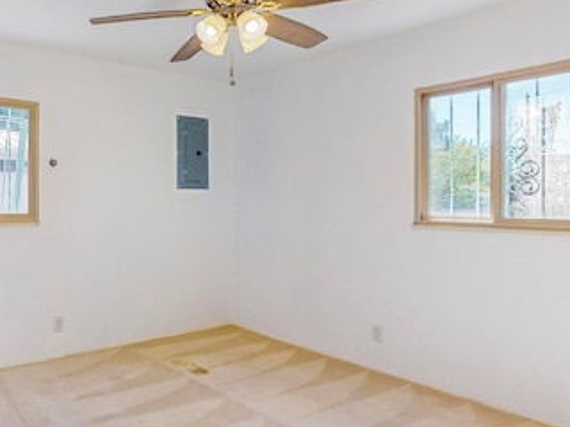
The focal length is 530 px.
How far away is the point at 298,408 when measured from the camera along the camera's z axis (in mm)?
3255

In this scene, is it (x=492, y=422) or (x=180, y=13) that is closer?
(x=180, y=13)

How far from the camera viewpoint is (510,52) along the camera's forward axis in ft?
10.6

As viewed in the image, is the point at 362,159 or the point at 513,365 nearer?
the point at 513,365

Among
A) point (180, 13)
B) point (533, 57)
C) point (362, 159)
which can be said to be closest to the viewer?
point (180, 13)

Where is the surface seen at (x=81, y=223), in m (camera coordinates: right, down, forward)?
(-1.67, 0.08, 4.12)

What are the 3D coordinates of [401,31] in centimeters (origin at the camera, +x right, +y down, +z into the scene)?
(78, -125, 368)

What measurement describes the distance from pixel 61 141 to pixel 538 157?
10.9ft

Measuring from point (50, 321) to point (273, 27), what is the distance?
2.86 metres

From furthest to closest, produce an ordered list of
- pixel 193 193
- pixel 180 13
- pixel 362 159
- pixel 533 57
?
1. pixel 193 193
2. pixel 362 159
3. pixel 533 57
4. pixel 180 13

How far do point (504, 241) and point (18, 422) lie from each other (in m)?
3.02

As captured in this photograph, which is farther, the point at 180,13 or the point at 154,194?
the point at 154,194

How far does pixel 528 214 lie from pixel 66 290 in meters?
3.31

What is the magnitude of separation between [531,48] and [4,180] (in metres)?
3.63

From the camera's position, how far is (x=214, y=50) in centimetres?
246

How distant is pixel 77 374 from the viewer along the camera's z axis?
12.0ft

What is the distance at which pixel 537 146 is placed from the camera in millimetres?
3229

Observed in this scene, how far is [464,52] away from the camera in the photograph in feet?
11.3

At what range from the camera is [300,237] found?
179 inches

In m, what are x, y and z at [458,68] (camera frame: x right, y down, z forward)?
(1.08, -0.93, 3.47)

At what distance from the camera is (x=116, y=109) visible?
4.31 m

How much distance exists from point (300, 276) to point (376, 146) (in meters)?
1.32

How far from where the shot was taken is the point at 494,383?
132 inches
